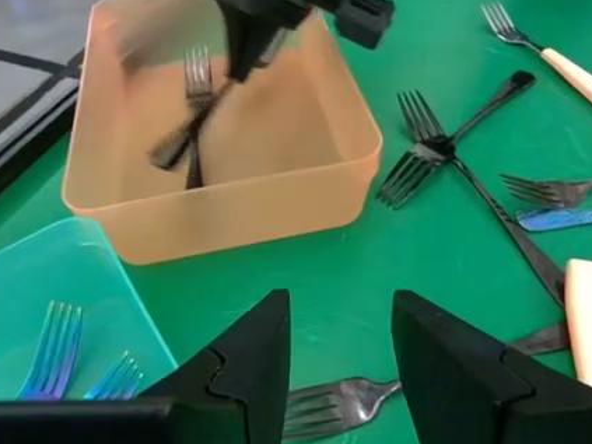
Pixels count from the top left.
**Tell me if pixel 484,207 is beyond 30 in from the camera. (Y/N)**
N

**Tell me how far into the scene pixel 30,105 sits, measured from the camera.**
71.1 in

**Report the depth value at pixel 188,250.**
11.3 in

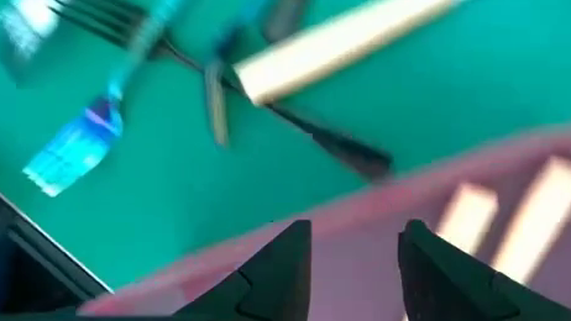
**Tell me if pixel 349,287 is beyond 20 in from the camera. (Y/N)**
N

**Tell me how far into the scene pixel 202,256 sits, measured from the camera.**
10.4 in

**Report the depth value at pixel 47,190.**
11.3 in

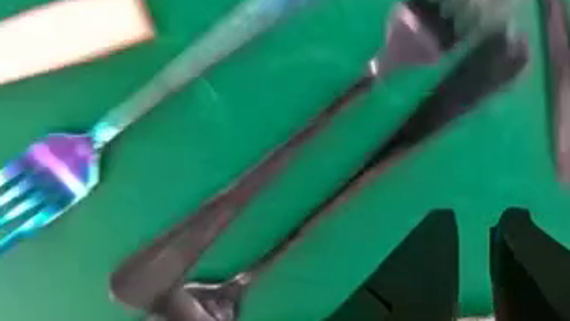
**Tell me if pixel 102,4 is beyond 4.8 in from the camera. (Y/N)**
Y

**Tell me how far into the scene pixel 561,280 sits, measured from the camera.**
2.8 in

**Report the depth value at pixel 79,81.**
9.5 in

